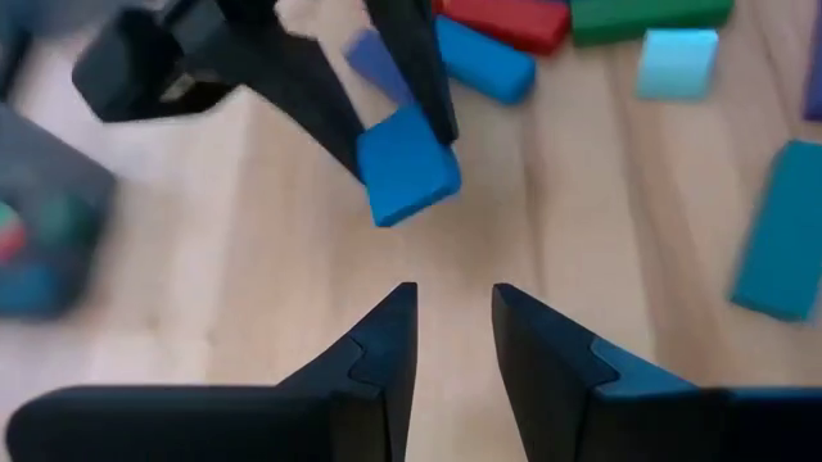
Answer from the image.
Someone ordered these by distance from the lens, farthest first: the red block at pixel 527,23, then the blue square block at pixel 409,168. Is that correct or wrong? correct
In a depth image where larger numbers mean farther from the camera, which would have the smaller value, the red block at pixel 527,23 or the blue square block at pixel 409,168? the blue square block
